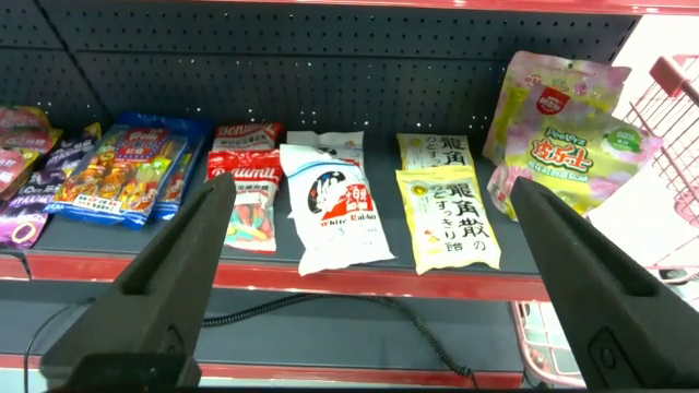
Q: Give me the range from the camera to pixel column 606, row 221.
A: 49.0 centimeters
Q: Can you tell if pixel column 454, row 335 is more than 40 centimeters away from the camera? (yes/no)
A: yes
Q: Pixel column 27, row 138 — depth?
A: 60.8 centimeters
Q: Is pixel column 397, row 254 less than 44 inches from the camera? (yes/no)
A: yes
